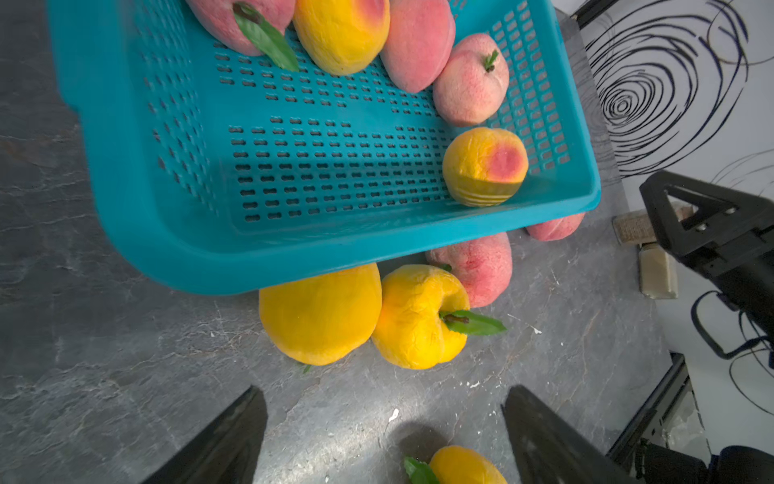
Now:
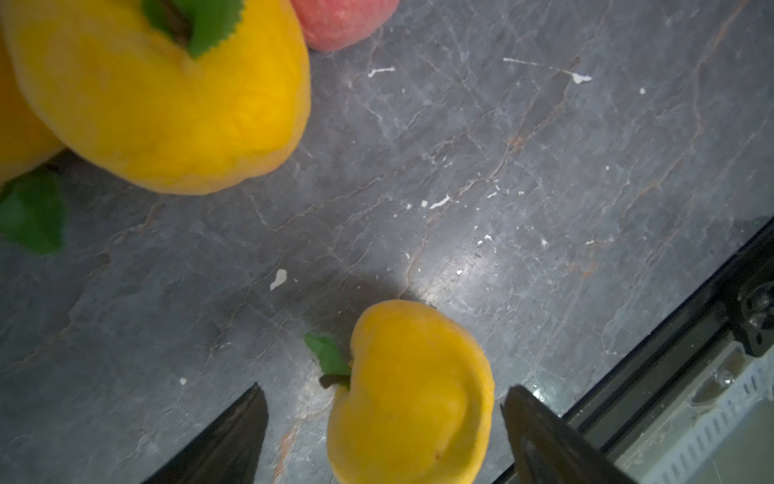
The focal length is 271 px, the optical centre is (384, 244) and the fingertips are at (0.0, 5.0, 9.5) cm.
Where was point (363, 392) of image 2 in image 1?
out of view
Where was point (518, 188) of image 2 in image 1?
[509, 385]
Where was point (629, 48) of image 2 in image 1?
[556, 321]
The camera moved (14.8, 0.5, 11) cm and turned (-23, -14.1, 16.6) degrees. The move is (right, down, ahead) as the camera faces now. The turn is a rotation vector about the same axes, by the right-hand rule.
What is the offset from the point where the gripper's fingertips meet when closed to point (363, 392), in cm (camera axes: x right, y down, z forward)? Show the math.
Match in image 1: out of view, so can't triangulate
Depth ≈ 9.9 cm
Right of the camera ≈ -0.8 cm
Down from the camera ≈ 5.1 cm
Offset = (right, down, depth) - fingertips = (-0.8, 5.1, 9.9) - (0.0, 5.0, 9.5) = (-0.8, 0.1, 0.4) cm
Would closing now pinch that exact spot? yes
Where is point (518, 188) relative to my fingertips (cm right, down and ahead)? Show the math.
Match in image 1: (509, 385)
Lens distortion: small
Without the rotation = (509, 385) rotated by (23, 14.1, -16.6) degrees = (608, 226)
Disparity in x = 608 - 518 = 90 px
Pixels from centre = 608 - 384 = 224 px
Depth = (focal length × move right - pixels from centre × move ahead) / disparity = (271 × 14.8 - 224 × 11) / 90 = (4010.8 - 2464) / 90 = 1546.8 / 90 = 17.2 cm
Right of the camera ≈ 8.5 cm
Down from the camera ≈ -3.4 cm
Offset = (right, down, depth) - fingertips = (8.5, -3.4, 17.2) - (0.0, 5.0, 9.5) = (8.5, -8.4, 7.7) cm
Would closing now pinch that exact spot? no
